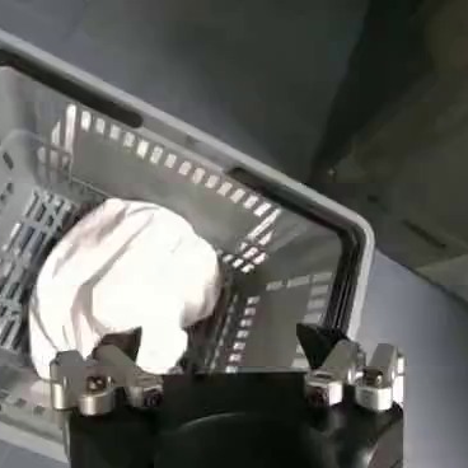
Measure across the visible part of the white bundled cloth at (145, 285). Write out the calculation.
Real size ≈ 25.0 cm
Endpoints: (33, 290), (219, 282)
Size in pixels = √((219 − 33)² + (290 − 282)²) = 186 px
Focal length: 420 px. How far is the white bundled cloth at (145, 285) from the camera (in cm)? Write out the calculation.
Depth = focal length × real size ÷ size in pixels = 420 × 25.0 ÷ 186 = 56.5 cm
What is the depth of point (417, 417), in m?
0.704
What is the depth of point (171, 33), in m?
0.770
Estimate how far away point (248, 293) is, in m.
0.628
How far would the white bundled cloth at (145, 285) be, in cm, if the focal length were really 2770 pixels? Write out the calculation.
Depth = focal length × real size ÷ size in pixels = 2770 × 25.0 ÷ 186 = 372.3 cm
